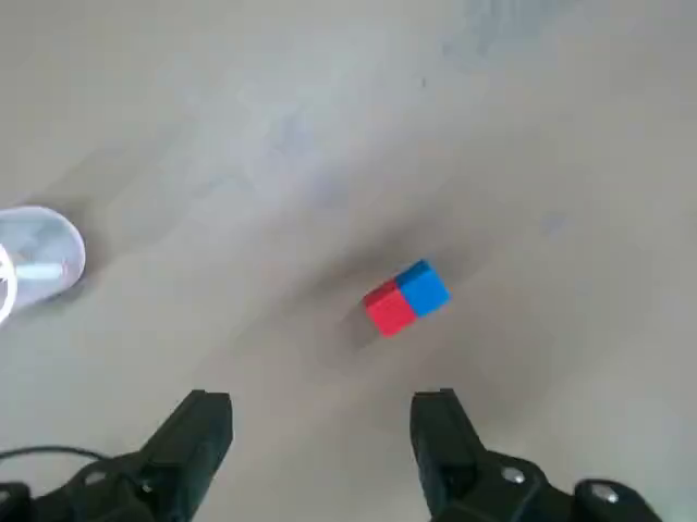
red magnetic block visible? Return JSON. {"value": true}
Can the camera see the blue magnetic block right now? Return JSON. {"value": true}
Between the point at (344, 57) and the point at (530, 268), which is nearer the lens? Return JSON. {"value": "point at (344, 57)"}
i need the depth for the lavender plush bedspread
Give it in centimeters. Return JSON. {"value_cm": null}
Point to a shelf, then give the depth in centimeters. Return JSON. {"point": null, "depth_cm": null}
